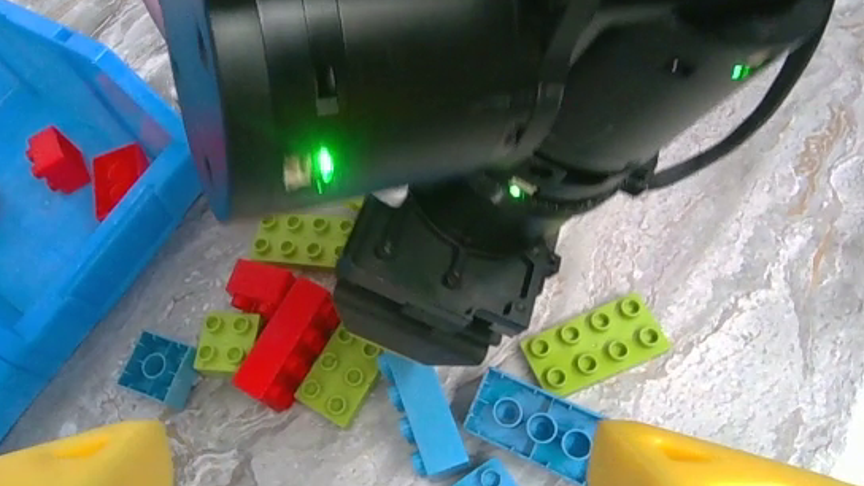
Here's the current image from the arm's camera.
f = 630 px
[request] If someone accidentally deleted half the image and the lime brick near (x=618, y=335) survived, which half went, right or left?
[reply] left
[request] Pushing a blind up over this picture from the bottom, which disappears first: the lime brick near (x=618, y=335) or the light blue studded plastic brick near (x=431, y=431)?
[reply] the light blue studded plastic brick
[request] Sweeping upward from the bottom border of the picture, would the light blue studded plastic brick near (x=431, y=431) be reached before the lime brick near (x=618, y=335)?
[reply] yes
[request] On a centred gripper, which side is a bumper pad against the lime brick near (x=618, y=335) least needed, left or right?
[reply] left
